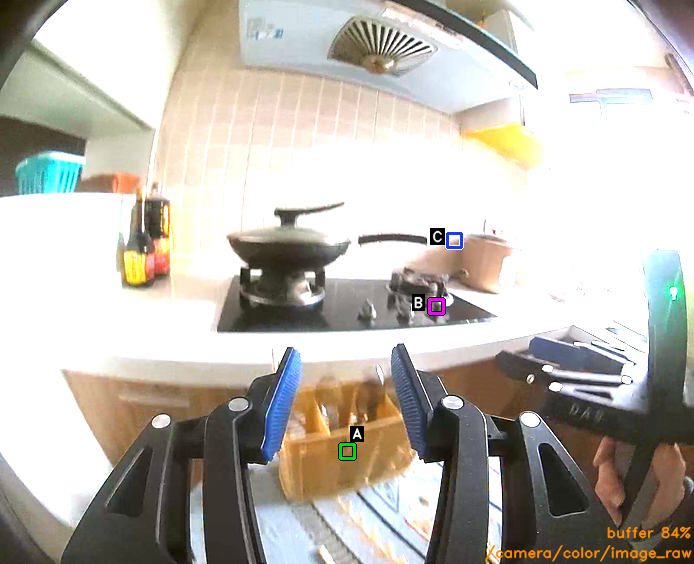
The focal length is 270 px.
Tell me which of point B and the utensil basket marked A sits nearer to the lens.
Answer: the utensil basket marked A
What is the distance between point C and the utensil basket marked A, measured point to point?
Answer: 1.108 m
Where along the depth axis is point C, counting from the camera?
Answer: 1.149 m
